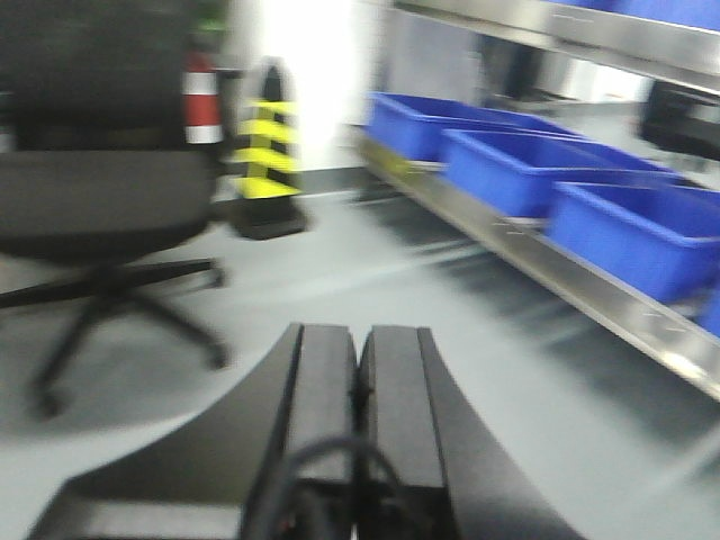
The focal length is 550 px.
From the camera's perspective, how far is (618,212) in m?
1.302

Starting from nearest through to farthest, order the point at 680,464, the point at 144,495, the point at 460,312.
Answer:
1. the point at 144,495
2. the point at 680,464
3. the point at 460,312

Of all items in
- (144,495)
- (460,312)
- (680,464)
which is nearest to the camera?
(144,495)

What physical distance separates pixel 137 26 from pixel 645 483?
1581mm

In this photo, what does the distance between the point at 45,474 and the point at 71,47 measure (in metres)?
0.967

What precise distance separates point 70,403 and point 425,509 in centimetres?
135.3

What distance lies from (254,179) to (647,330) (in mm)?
1352

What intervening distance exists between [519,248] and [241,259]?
0.914m

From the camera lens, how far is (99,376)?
1.332 metres

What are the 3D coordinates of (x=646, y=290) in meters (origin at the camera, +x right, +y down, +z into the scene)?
(0.673, 0.105, 1.269)

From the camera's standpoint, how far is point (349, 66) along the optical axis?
7.401ft

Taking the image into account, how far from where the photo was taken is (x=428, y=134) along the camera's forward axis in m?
1.844

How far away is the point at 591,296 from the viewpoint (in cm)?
136.4

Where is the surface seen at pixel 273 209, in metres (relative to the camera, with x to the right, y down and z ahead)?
(-0.284, -0.132, 2.112)

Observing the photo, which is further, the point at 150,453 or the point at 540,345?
the point at 540,345

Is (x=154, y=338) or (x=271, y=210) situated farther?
(x=271, y=210)

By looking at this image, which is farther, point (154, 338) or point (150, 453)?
point (154, 338)

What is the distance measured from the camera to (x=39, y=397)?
1.195m

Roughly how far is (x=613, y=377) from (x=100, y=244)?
133.8 cm

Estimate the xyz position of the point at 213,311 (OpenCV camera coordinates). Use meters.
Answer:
(-0.393, 0.194, 1.615)

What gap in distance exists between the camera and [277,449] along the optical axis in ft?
0.258

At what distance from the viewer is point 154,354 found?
4.660 ft

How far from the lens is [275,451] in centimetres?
7.7
